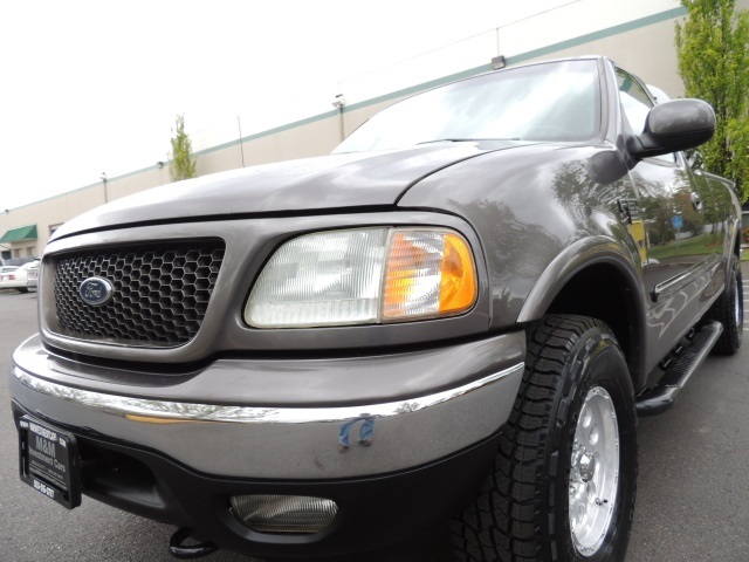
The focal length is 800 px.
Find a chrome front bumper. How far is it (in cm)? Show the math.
Position in the image: (297, 427)
Edge pixels: (27, 410), (512, 406)
Apparent span = √((512 - 27)² + (410 - 406)²) = 485 px
True span ≈ 92.8 cm
Depth = focal length × true span / apparent span = 800 × 92.8 / 485 = 153.1 cm
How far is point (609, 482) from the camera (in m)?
2.083
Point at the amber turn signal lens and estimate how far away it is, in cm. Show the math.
Position in the image: (427, 275)
Edge pixels: (383, 303), (469, 248)
Apparent span = √((469 - 383)² + (303 - 248)²) = 102 px
True span ≈ 20.8 cm
Depth = focal length × true span / apparent span = 800 × 20.8 / 102 = 163.1 cm
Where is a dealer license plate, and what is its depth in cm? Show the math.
Position in the image: (49, 461)
Edge pixels: (26, 416), (73, 507)
Apparent span = √((73 - 26)² + (507 - 416)²) = 102 px
True span ≈ 23.3 cm
Depth = focal length × true span / apparent span = 800 × 23.3 / 102 = 182.7 cm
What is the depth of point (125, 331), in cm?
181.1
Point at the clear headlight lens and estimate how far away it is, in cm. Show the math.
Position in the image: (364, 278)
Edge pixels: (252, 292), (474, 266)
Apparent span = √((474 - 252)² + (292 - 266)²) = 224 px
True span ≈ 45.4 cm
Depth = focal length × true span / apparent span = 800 × 45.4 / 224 = 162.1 cm
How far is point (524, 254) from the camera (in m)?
1.704
